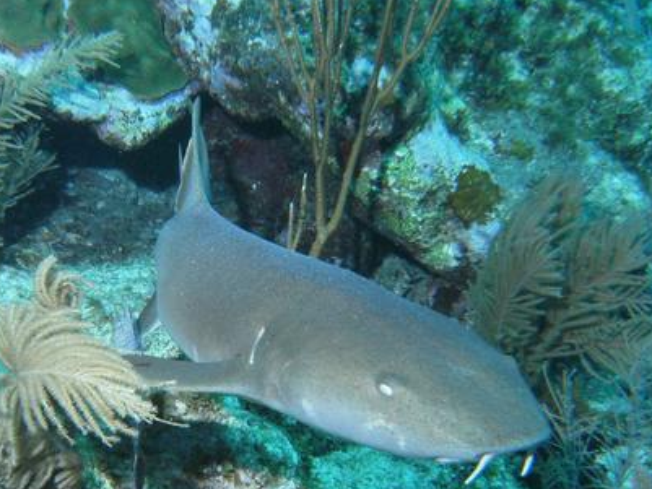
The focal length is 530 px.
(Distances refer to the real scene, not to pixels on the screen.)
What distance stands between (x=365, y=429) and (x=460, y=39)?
224 inches

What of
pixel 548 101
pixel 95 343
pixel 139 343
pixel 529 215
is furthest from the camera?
pixel 548 101

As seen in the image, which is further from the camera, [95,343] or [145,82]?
[145,82]

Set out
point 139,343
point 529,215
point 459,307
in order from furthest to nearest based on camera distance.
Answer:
point 459,307 > point 529,215 > point 139,343

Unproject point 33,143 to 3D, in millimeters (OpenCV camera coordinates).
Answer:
(-3069, -1053, 5457)

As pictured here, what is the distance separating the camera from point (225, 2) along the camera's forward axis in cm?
558

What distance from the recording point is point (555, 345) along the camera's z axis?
4.67 meters

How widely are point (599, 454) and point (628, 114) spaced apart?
170 inches

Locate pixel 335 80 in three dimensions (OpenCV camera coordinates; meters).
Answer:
(0.07, -1.37, 4.54)

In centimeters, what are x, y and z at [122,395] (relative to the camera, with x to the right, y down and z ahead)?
(-72, 54, 183)

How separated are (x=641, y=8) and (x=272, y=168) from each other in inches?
327

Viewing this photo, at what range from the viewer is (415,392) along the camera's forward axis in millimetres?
1957

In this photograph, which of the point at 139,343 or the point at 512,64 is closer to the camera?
the point at 139,343

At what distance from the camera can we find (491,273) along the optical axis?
14.7 ft

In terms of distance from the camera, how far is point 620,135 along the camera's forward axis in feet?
22.5

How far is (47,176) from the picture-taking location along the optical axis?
6.47 metres

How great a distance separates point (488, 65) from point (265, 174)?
9.91ft

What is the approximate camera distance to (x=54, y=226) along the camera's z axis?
248 inches

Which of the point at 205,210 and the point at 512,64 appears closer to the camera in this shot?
the point at 205,210

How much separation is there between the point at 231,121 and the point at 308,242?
196 centimetres

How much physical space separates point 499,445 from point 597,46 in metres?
6.74

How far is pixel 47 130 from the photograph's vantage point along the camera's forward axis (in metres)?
6.00

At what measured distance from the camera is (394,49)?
5.52 metres
